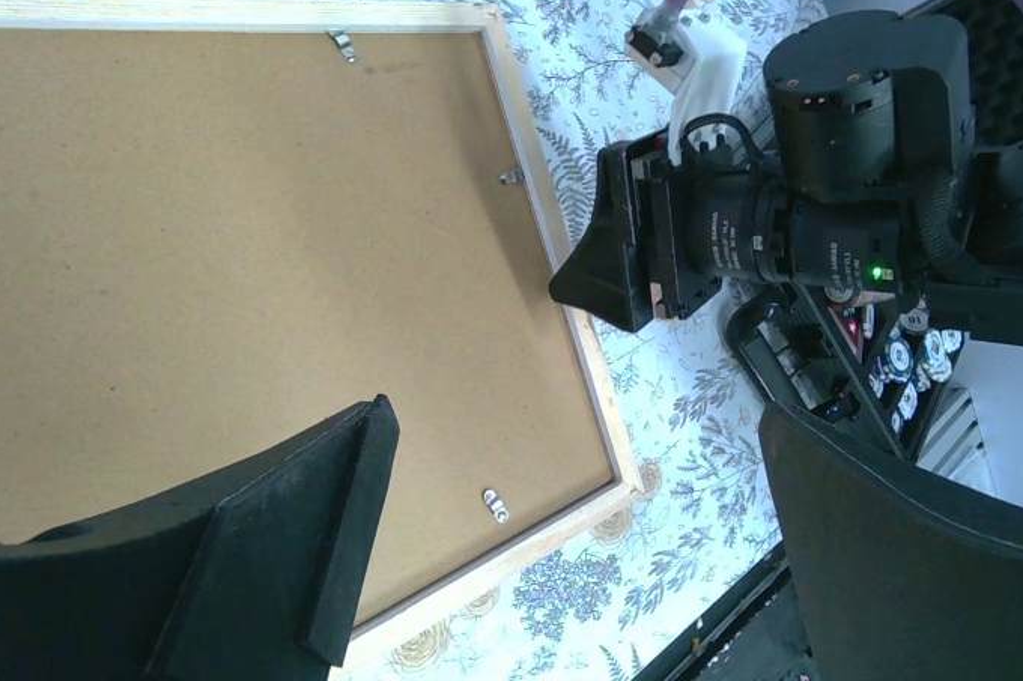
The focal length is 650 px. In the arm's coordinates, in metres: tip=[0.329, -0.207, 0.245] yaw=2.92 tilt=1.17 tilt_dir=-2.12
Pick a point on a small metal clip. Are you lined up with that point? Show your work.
Small metal clip: at (340, 38)
Going straight down, the gripper lands at: (305, 430)
Error right in the picture ≈ 0.000 m
Error up in the picture ≈ 0.220 m
Picture right, in the arm's axes = (cos(yaw), sin(yaw)) = (cos(2.92), sin(2.92)) = (-0.976, 0.220)
Picture up, in the arm's axes = (-sin(yaw), cos(yaw)) = (-0.220, -0.976)
Move = error right · picture right + error up · picture up = 0.000 · (-0.976, 0.220) + 0.220 · (-0.220, -0.976) = (-0.048, -0.215) m
Goal = tip + move = (0.329, -0.207) + (-0.048, -0.215) = (0.281, -0.422) m
Distance to move = √((-0.048)² + (-0.215)²) = 0.220 m
Lined up (within 0.02 m)? 0.220 ≥ 0.02, so no
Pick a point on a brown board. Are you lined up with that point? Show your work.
Brown board: at (242, 245)
Going straight down, the gripper lands at: (305, 430)
Error right in the picture ≈ -0.038 m
Error up in the picture ≈ 0.090 m
Picture right, in the arm's axes = (cos(yaw), sin(yaw)) = (cos(2.92), sin(2.92)) = (-0.976, 0.220)
Picture up, in the arm's axes = (-sin(yaw), cos(yaw)) = (-0.220, -0.976)
Move = error right · picture right + error up · picture up = -0.038 · (-0.976, 0.220) + 0.090 · (-0.220, -0.976) = (0.017, -0.096) m
Goal = tip + move = (0.329, -0.207) + (0.017, -0.096) = (0.346, -0.303) m
Distance to move = √(0.017² + (-0.096)²) = 0.097 m
Lined up (within 0.02 m)? 0.097 ≥ 0.02, so no
